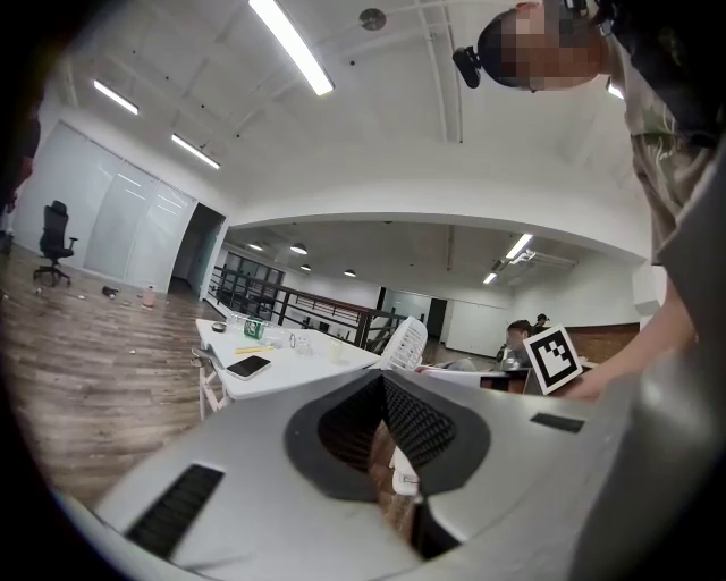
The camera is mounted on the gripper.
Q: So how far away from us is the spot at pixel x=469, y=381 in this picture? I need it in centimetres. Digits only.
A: 15.8
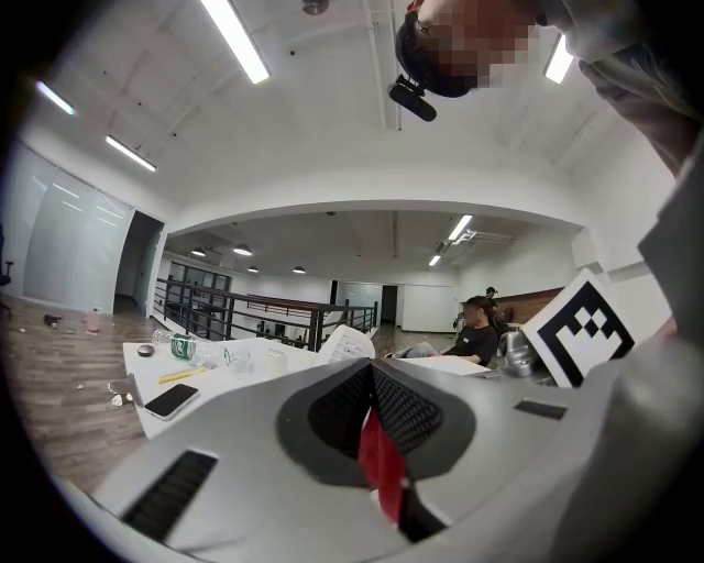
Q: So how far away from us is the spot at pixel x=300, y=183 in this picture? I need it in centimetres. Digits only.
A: 188.9
